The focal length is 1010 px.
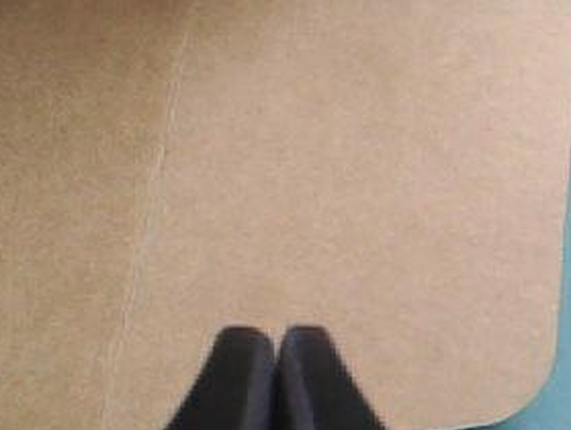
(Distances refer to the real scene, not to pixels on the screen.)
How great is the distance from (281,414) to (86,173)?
0.661 ft

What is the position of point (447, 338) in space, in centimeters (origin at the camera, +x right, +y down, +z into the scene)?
(4.2, 3.2, 26.9)

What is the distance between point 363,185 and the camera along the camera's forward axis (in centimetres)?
29.1

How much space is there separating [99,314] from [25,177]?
4.7 cm

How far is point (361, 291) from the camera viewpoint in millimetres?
274

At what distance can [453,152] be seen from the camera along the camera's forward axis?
30.2cm

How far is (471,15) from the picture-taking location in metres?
0.326

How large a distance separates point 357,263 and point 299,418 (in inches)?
7.12

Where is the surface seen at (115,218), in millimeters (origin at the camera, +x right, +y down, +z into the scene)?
(-48, 1, 286)

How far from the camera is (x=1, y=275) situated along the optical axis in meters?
0.273

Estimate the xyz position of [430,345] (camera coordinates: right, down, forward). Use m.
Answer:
(0.038, 0.033, 0.267)

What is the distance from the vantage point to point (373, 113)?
30.2 centimetres

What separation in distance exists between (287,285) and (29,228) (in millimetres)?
73

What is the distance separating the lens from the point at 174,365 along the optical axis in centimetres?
26.4

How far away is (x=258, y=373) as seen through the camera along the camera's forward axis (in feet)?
0.346

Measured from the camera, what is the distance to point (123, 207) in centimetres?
28.8
